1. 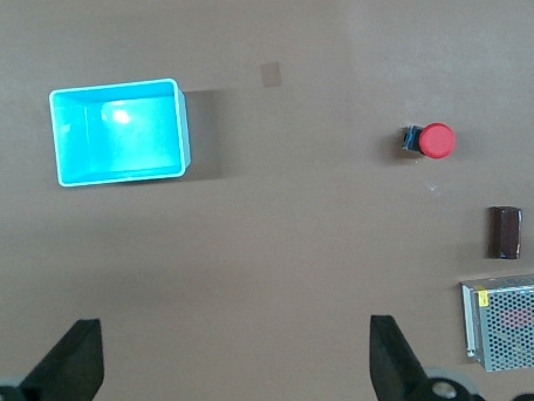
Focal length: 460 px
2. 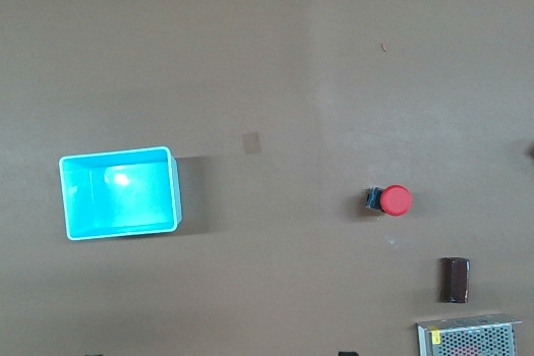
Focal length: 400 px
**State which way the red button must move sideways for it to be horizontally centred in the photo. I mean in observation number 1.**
Left

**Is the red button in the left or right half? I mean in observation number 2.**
Right

